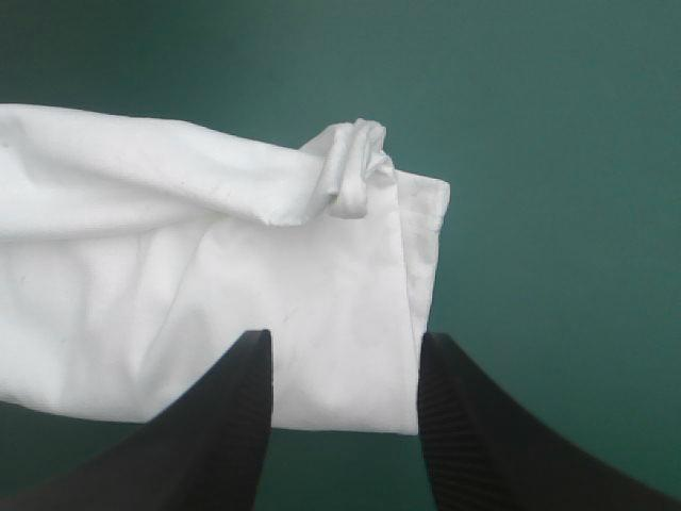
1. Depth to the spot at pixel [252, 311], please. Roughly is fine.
about 23 cm
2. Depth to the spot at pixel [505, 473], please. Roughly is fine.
about 7 cm
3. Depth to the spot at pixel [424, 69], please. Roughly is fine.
about 25 cm
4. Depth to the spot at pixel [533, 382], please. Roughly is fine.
about 26 cm
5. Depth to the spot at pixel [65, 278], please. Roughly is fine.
about 24 cm
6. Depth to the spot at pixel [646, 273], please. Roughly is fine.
about 25 cm
